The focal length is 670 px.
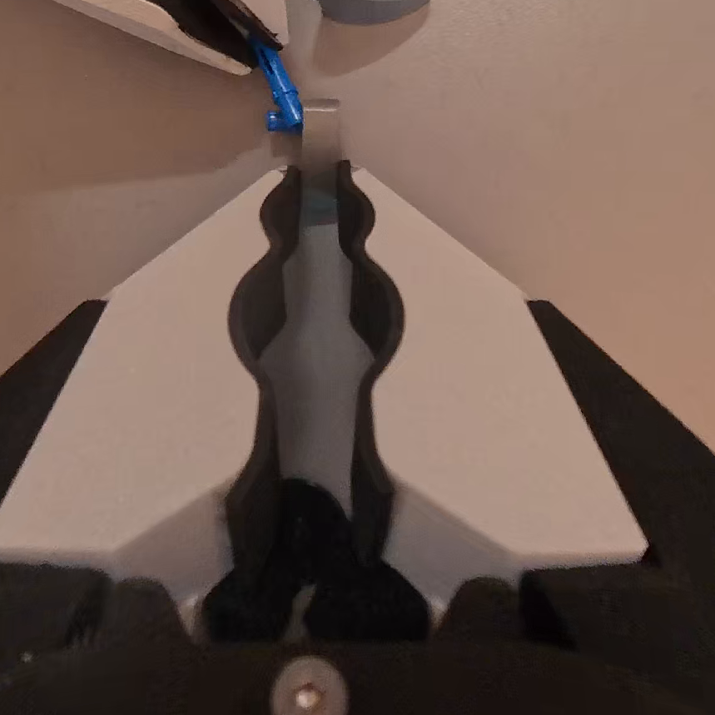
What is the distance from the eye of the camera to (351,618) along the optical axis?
0.166 meters

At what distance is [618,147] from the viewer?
0.472 feet

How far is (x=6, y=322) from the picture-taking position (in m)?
0.166

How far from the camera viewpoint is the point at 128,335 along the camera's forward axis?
87 mm

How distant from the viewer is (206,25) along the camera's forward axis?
0.404ft

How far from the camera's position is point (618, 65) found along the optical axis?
0.463 ft

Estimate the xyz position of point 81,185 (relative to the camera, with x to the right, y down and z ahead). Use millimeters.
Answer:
(-69, -44, 158)

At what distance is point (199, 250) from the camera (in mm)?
101

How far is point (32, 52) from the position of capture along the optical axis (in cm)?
15.4

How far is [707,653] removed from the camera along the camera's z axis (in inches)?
2.50
